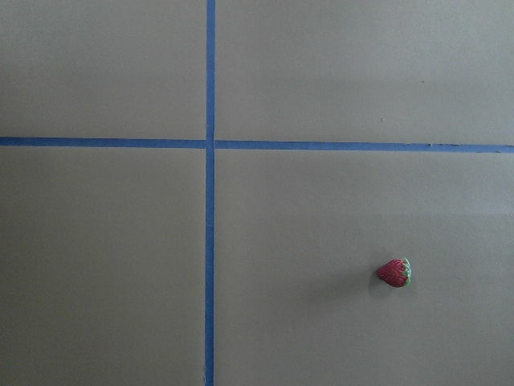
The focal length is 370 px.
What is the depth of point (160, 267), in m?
0.42
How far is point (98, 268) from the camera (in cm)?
41.4
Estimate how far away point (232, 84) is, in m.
0.44
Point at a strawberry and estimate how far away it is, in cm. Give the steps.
Location: (395, 273)
Edges: (377, 274), (410, 272)
Size in pixels = √((410 − 377)² + (274 − 272)²) = 33 px
Physical size ≈ 3.6 cm
Depth = focal length × physical size ÷ size in pixels = 370 × 3.6 ÷ 33 = 40.4 cm
